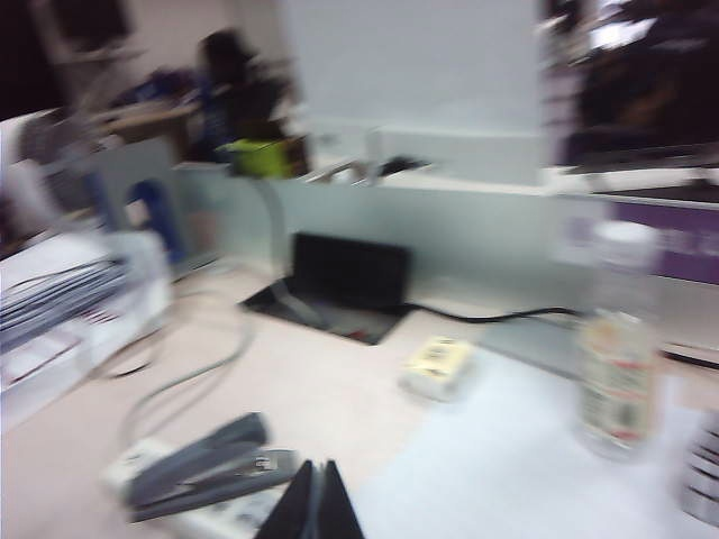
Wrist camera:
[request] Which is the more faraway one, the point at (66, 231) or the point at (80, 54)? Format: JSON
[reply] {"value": "point at (80, 54)"}
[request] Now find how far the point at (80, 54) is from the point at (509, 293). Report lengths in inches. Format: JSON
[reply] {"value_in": 165.8}
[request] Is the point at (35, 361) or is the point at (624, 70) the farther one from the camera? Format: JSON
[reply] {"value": "point at (624, 70)"}
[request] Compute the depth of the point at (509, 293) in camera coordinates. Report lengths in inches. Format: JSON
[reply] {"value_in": 26.7}
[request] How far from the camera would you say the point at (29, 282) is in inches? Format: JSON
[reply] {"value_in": 29.7}
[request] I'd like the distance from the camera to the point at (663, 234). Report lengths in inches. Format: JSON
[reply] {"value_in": 21.0}
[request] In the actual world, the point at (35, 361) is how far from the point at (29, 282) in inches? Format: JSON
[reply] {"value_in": 6.0}
